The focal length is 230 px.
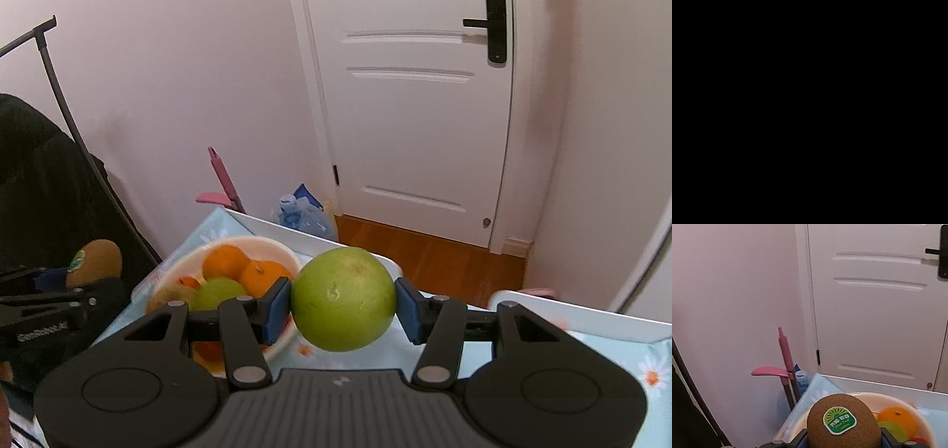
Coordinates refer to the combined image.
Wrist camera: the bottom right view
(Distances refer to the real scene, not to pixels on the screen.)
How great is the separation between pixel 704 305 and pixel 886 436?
756 mm

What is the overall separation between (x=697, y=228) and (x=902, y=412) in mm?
778

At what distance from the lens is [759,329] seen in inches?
40.87

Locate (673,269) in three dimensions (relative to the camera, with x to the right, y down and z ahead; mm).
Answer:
(-415, -219, 584)

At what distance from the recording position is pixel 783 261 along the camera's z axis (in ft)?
3.776

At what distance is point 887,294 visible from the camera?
116.8 centimetres

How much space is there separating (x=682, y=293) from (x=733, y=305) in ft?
0.819

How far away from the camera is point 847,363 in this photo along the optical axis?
146.9cm

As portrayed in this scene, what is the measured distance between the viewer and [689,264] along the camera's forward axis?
0.641m

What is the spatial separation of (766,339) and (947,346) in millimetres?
976

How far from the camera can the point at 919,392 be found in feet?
1.136

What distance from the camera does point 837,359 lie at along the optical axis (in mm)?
1487

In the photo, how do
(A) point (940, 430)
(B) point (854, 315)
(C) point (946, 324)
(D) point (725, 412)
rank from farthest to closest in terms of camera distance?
(B) point (854, 315) > (C) point (946, 324) > (D) point (725, 412) > (A) point (940, 430)

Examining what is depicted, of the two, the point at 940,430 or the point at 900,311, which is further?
the point at 900,311

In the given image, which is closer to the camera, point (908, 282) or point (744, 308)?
point (744, 308)

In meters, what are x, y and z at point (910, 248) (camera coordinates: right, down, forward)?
(0.473, -0.463, 1.016)

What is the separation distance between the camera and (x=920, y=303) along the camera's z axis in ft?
3.635

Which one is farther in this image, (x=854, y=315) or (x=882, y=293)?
(x=854, y=315)

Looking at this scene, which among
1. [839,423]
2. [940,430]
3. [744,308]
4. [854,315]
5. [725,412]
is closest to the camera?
[839,423]

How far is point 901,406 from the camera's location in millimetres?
325

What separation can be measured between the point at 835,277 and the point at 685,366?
986 millimetres

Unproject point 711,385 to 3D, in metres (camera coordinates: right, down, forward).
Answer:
(-0.368, 0.165, 0.775)

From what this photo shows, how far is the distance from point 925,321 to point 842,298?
0.477 m
